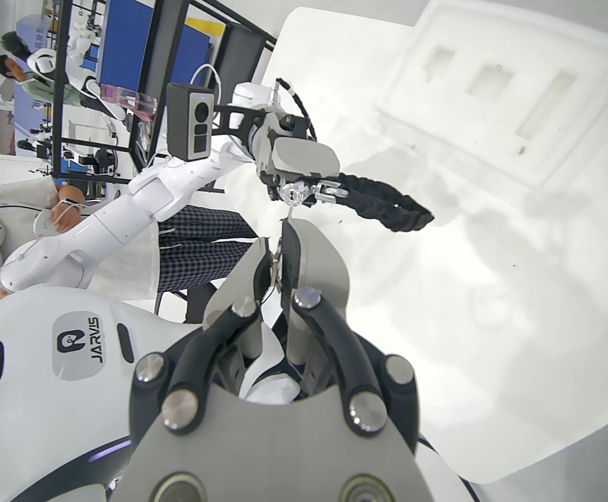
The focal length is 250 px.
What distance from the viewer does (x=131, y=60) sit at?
1.491m

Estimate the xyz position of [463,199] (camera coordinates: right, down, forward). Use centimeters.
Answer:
(26.9, -8.7, 43.3)

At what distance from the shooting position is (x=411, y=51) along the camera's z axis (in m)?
0.419

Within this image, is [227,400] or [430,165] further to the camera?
[430,165]

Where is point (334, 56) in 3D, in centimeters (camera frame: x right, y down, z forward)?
(7.1, -45.5, 55.8)

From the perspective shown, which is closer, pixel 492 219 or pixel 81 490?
pixel 81 490

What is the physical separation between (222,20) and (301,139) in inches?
54.31

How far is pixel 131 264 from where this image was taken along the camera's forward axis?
2.685 ft

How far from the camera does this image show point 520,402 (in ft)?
1.316

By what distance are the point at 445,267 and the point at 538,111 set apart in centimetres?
26.8

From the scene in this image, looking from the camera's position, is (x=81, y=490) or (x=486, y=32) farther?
(x=486, y=32)

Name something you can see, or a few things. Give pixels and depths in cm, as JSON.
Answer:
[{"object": "round keyhole", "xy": [292, 194], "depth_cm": 20.6}]

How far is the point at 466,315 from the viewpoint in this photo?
0.446 m

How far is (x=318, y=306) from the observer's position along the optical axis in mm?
82

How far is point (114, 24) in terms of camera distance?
132.3 centimetres

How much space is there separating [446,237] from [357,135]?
27.9cm

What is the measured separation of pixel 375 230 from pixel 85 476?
57.3 cm

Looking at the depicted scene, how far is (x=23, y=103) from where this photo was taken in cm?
286.2
